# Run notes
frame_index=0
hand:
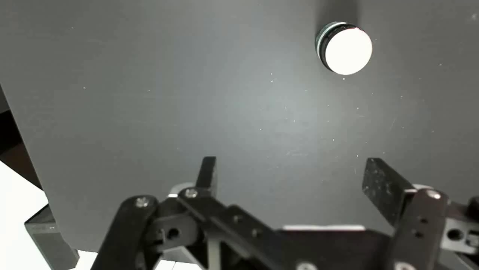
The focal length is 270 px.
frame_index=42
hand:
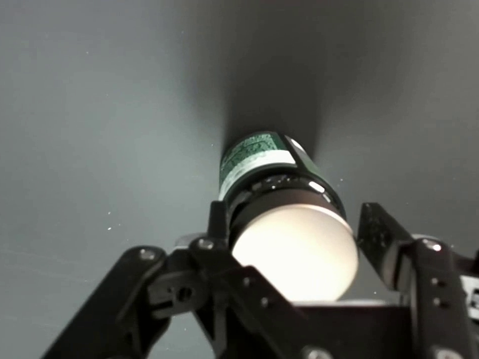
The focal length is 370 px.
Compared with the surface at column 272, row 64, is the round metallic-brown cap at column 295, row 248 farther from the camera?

No.

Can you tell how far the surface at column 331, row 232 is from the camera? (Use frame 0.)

3.7 inches.

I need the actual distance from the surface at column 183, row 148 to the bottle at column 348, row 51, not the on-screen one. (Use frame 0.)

14.6 inches.

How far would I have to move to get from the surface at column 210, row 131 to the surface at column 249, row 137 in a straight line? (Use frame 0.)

3.1 inches.

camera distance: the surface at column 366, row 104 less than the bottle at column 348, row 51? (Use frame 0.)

No.

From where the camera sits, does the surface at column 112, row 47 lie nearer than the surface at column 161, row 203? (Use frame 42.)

Yes.

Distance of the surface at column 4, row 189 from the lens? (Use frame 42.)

10.2 inches.

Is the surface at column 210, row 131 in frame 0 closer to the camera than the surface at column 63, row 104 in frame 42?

No.

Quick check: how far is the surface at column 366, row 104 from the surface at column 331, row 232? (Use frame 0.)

17.3 inches.

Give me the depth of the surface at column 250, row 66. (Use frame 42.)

9.4 inches.

